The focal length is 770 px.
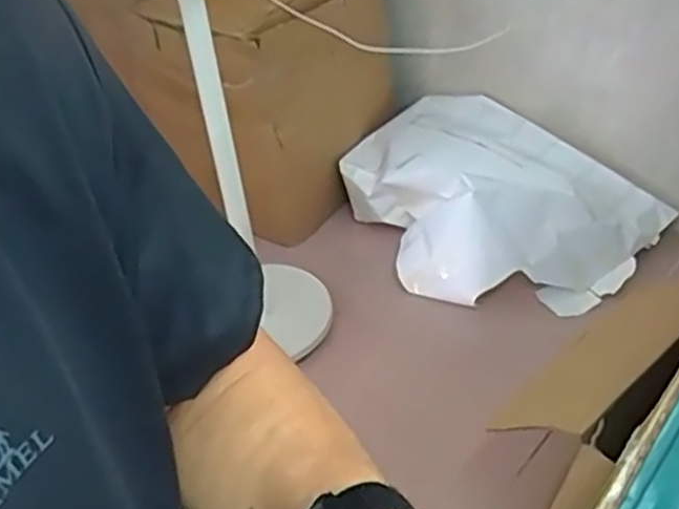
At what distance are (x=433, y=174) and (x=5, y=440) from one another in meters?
1.40

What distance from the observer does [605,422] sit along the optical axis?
0.95 m

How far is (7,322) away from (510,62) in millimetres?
1684

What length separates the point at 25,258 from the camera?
0.24m

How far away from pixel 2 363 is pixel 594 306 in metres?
1.45

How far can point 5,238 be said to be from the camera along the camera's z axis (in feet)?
0.77

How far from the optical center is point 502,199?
1528mm

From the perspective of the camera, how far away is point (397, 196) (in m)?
1.66

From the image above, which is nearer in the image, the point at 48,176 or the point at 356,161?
the point at 48,176

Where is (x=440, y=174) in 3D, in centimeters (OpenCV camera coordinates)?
(20.7, -16.3, 157.9)

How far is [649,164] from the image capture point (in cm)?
162.5

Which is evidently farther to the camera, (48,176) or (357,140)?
(357,140)

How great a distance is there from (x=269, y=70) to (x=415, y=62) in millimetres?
536

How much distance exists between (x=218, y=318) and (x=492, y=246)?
4.046 ft

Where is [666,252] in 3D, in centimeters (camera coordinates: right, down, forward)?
(69.3, -0.5, 161.7)

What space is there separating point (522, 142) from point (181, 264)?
4.606 feet

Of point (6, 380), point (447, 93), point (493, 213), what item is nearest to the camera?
point (6, 380)

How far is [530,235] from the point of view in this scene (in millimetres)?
1543

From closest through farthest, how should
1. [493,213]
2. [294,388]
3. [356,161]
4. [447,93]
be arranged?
1. [294,388]
2. [493,213]
3. [356,161]
4. [447,93]

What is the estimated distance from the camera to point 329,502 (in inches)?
12.52

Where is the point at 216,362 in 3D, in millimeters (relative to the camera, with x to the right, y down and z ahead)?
(-58, 51, 365)

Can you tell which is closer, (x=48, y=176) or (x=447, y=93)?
(x=48, y=176)

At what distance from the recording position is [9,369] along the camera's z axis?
236 mm
